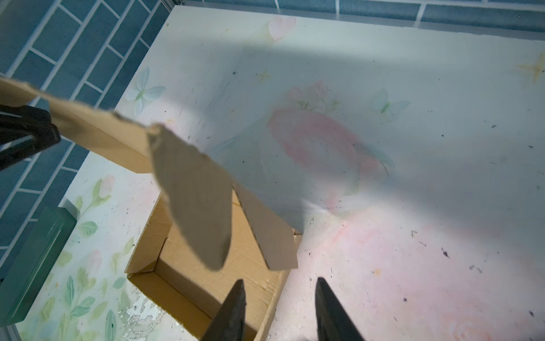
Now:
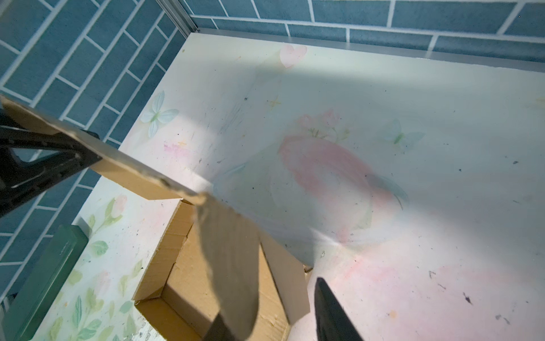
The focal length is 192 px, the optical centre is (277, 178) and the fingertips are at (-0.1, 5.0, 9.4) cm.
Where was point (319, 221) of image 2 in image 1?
[308, 190]
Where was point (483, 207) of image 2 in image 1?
[463, 169]
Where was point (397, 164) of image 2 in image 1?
[384, 132]
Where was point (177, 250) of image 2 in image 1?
[168, 225]
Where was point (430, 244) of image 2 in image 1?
[413, 206]
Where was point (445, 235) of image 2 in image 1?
[427, 197]
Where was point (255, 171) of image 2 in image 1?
[245, 145]
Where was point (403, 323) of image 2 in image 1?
[386, 279]
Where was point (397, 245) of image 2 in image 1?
[382, 209]
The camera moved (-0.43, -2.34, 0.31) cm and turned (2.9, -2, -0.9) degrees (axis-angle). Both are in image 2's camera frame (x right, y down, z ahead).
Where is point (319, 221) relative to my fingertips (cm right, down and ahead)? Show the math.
In image 1: (308, 190)
Lens distortion: small, but non-square pixels can throw off triangulation
Depth by eye: about 24.8 cm
Right of the camera: about 5.4 cm
Down from the camera: about 5.2 cm
From the fingertips = (right, down, depth) - fingertips = (5.4, 5.2, 24.8) - (-0.1, 5.0, 9.4) = (5.5, 0.2, 15.4) cm
Between the fingers? no
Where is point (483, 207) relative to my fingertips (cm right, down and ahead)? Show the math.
In image 1: (463, 169)
Lens distortion: small, but non-square pixels can throw off triangulation
Depth by eye: about 19.8 cm
Right of the camera: about 21.4 cm
Down from the camera: about 2.7 cm
From the fingertips = (right, down, depth) - fingertips = (21.4, 2.7, 19.8) - (-0.1, 5.0, 9.4) = (21.5, -2.3, 10.4) cm
Between the fingers? no
